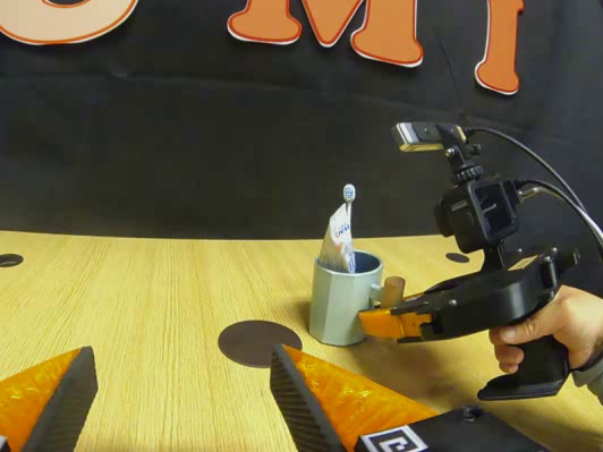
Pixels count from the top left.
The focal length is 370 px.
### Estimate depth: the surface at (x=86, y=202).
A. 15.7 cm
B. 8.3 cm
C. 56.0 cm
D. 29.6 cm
C

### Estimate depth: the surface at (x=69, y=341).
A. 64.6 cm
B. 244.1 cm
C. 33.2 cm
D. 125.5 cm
C

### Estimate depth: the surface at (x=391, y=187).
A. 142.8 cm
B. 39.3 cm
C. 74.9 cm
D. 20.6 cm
C

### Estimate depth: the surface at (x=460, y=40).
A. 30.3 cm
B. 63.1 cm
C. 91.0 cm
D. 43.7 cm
B

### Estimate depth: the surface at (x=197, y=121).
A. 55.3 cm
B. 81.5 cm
A

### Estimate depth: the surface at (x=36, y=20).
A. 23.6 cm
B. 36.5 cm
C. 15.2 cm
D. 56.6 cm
B

